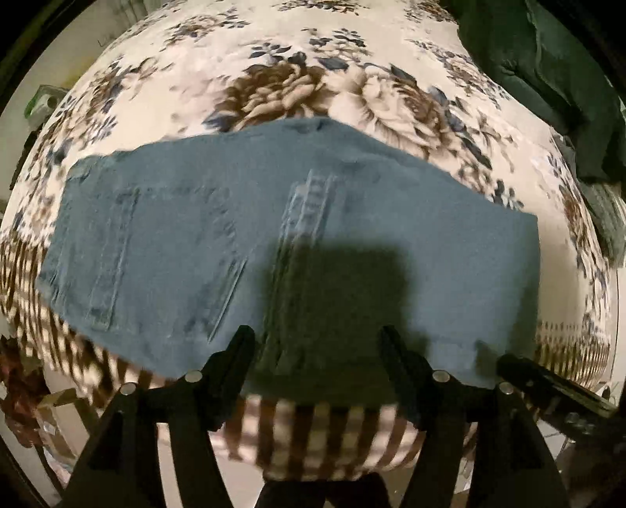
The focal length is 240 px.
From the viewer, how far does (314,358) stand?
0.172 m

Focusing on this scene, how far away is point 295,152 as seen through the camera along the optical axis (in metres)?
0.213

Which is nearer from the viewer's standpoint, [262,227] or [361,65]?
[262,227]

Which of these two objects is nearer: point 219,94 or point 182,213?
point 182,213

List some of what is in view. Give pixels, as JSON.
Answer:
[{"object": "dark green cloth", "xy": [548, 59]}, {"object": "floral bedspread", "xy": [274, 47]}]

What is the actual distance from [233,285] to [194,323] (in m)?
0.046

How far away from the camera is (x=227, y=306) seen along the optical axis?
17.7cm

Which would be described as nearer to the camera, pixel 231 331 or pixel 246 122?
pixel 231 331

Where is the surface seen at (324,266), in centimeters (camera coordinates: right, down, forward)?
(0.5, 0.3, 19.2)

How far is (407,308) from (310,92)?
281mm

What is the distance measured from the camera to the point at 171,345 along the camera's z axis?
165 mm

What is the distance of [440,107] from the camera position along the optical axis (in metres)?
0.281

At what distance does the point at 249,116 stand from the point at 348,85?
14.5 cm

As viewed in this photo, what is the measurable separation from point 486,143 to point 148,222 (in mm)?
463

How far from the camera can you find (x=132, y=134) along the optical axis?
0.729 feet

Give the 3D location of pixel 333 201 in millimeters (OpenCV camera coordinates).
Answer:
(14, -54, 205)

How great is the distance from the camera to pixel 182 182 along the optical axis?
20.0cm

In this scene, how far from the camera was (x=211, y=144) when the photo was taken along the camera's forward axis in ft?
0.701
